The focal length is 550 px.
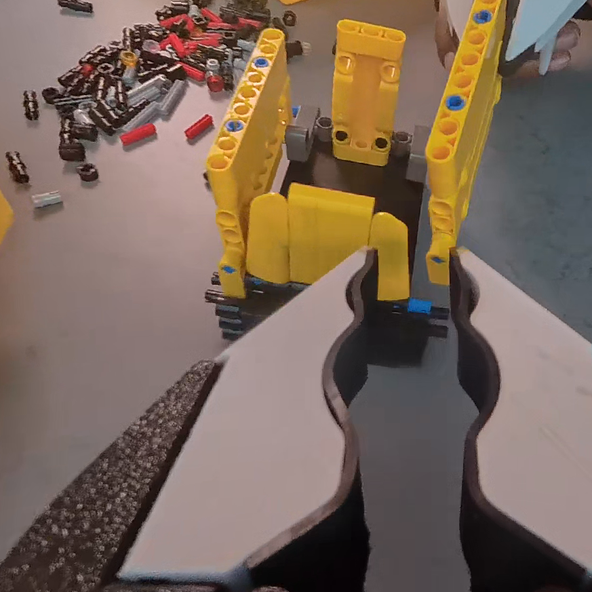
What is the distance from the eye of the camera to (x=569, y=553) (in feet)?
0.192

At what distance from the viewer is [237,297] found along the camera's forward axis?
0.647 feet

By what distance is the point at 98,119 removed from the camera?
28.1 centimetres

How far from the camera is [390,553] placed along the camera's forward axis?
0.168 m

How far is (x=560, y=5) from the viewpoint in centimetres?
16.6

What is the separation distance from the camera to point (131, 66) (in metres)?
0.302

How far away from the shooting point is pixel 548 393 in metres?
0.081

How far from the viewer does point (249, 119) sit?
17.6 cm

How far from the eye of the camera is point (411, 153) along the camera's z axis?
0.209 meters
